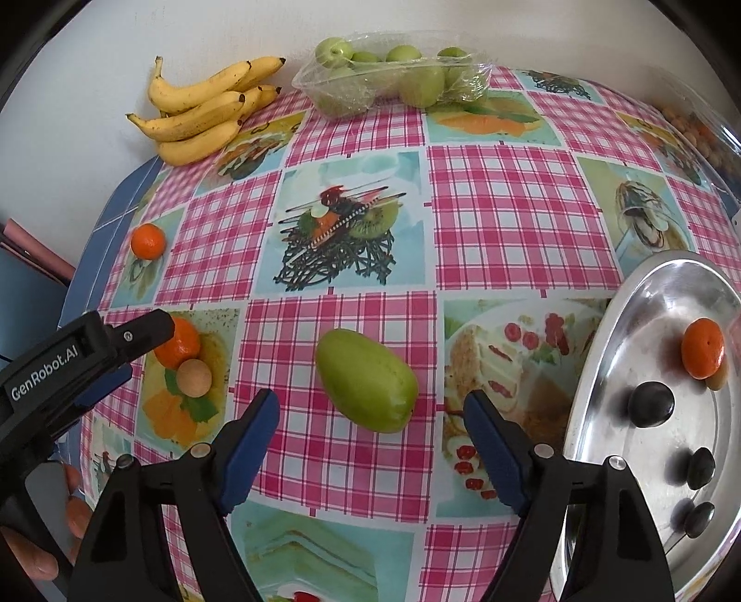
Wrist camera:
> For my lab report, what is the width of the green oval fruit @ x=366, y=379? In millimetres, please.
About 50 millimetres, judging by the image.
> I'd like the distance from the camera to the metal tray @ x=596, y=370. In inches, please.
I'd say 3.5 inches.
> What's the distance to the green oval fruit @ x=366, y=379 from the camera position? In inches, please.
Roughly 4.5 inches from the viewpoint.
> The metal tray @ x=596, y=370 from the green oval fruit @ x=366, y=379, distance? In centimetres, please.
Somewhere around 9.9 centimetres.
